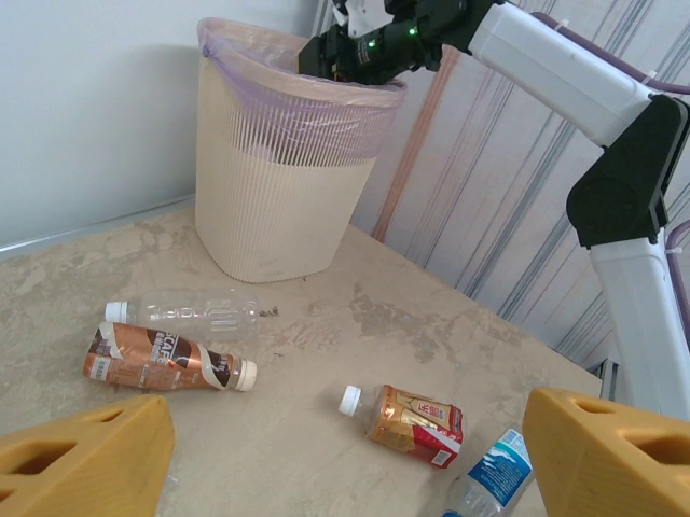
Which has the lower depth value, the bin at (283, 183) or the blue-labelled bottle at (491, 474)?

blue-labelled bottle

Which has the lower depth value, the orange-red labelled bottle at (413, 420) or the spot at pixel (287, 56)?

orange-red labelled bottle at (413, 420)

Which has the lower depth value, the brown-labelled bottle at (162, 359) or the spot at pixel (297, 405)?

brown-labelled bottle at (162, 359)

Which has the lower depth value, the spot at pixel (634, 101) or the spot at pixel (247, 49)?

spot at pixel (634, 101)

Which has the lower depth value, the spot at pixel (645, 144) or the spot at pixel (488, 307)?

spot at pixel (645, 144)

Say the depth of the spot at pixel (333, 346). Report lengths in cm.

56.1

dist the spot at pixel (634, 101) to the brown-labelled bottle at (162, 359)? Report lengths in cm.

48.8

